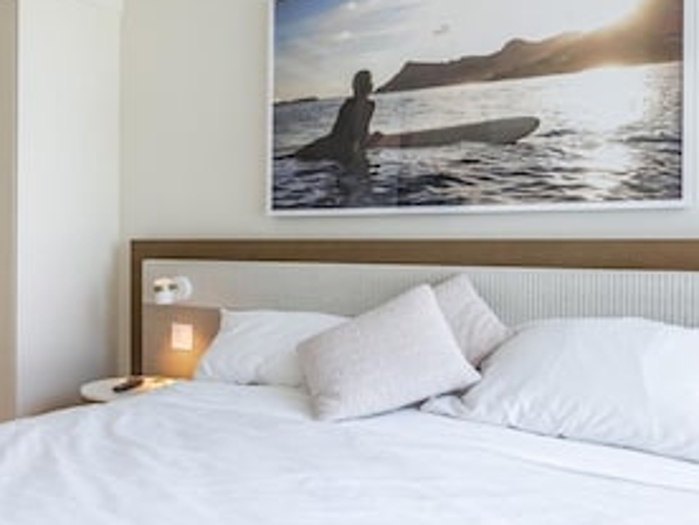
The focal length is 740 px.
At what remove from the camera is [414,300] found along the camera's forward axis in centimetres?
253

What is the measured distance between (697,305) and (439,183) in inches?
37.6

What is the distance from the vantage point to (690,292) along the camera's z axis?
7.93 feet

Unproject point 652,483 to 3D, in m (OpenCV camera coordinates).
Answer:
(0.66, 0.49, 1.79)

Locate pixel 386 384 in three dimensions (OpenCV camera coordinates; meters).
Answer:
(0.10, 0.37, 2.30)

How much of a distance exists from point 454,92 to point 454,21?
267 mm

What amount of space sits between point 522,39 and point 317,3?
90 cm

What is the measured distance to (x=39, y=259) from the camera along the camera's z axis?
3.30 metres

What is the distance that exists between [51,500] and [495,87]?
208cm

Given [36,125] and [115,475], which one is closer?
[115,475]

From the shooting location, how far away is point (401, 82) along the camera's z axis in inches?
117

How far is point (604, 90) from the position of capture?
2.60 metres

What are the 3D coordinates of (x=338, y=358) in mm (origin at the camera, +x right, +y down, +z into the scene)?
(-49, 305, 2388)

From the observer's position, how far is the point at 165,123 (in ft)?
11.8

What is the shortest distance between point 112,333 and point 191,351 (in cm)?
64

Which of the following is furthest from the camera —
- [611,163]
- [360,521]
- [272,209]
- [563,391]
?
[272,209]

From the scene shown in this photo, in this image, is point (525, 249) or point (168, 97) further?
point (168, 97)

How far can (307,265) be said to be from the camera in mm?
3093

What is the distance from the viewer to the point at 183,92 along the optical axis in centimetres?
354

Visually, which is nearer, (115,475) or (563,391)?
(115,475)

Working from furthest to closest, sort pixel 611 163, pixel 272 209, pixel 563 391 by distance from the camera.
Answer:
pixel 272 209, pixel 611 163, pixel 563 391

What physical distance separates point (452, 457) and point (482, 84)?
58.1 inches

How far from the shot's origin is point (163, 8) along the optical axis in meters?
3.59
